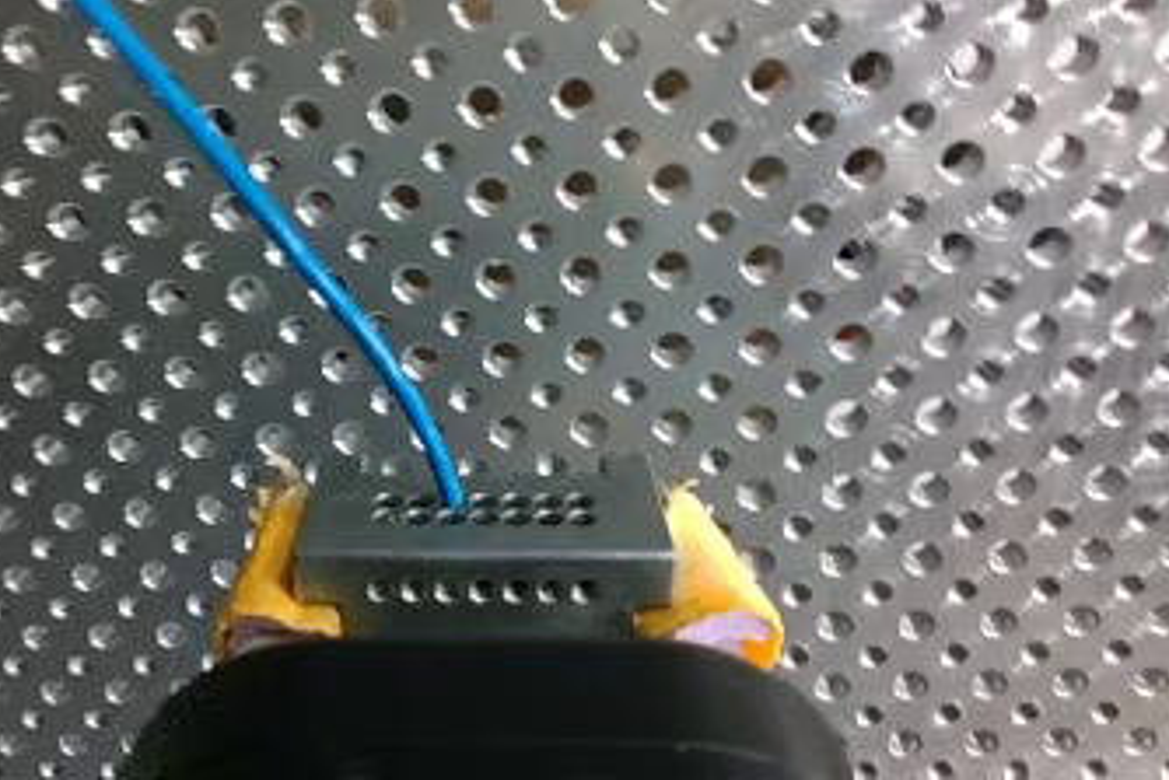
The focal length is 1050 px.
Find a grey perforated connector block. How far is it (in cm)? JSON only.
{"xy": [530, 564], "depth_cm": 11.2}
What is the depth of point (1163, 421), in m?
0.24
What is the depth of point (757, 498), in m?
0.27
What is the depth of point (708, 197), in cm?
23.2
